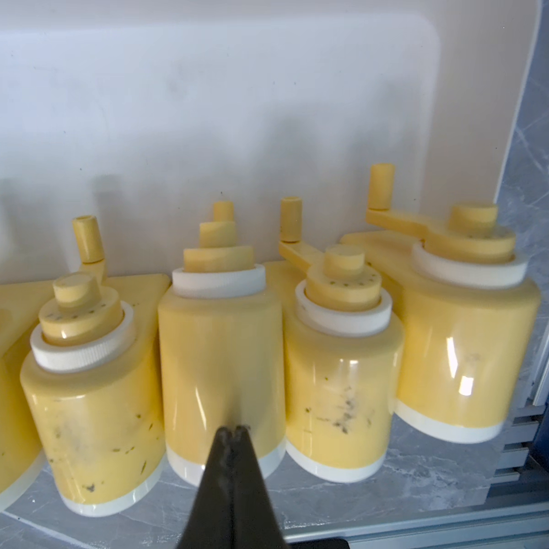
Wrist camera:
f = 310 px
### left or right to line up w/ the white plastic tray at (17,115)?
left

### In the wrist cam, what up/down offset separates the end effector's pointing axis from the white plastic tray (centimeters)?
8.3 cm up

### Along the approach vector, what's the offset from the TCP to the white plastic tray (centimeters)?
9.6 cm

